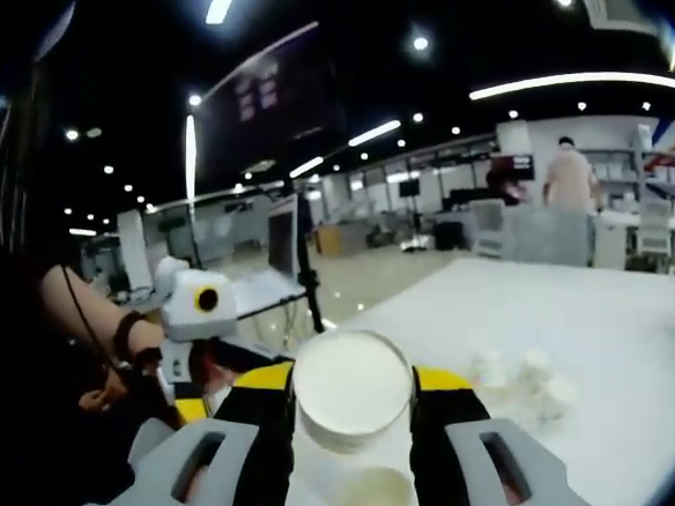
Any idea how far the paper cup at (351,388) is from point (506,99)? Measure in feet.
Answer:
Best guess: 17.1 ft.
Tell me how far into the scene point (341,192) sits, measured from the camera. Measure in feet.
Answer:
Its depth is about 18.9 ft.
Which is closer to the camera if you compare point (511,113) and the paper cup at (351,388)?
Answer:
Closer: the paper cup at (351,388)
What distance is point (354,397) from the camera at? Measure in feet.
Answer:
It's roughly 0.3 ft from the lens.
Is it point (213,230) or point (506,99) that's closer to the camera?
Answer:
Point (506,99) is in front.
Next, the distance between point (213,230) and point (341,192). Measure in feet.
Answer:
10.5 ft
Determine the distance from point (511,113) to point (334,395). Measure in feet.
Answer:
Somewhere around 17.3 ft.
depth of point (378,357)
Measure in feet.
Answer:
I'd estimate 0.3 ft.
